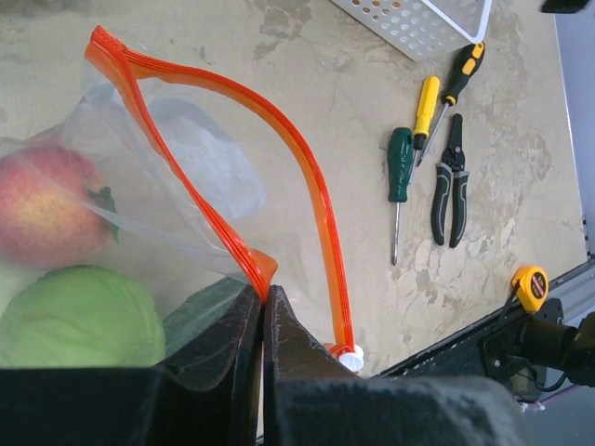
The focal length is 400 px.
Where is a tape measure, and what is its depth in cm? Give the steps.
Position in the image: (530, 286)
Edges: (529, 266), (529, 313)
Apparent span = 313 - 266 = 47 px
Real span ≈ 7.0 cm
Distance from the camera = focal length × real span / apparent span = 400 × 7.0 / 47 = 59.6 cm
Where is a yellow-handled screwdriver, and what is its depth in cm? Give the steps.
Position in the image: (426, 98)
Edges: (410, 181), (433, 76)
Apparent span = √((433 - 410)² + (181 - 76)²) = 107 px
Real span ≈ 13.6 cm
Distance from the camera = focal length × real span / apparent span = 400 × 13.6 / 107 = 50.8 cm
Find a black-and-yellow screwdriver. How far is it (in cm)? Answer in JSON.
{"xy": [458, 79], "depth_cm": 51.5}
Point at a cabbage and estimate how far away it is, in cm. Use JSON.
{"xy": [77, 321], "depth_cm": 20.6}
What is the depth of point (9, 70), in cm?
29.8
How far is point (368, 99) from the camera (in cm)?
46.4
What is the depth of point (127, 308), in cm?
22.6
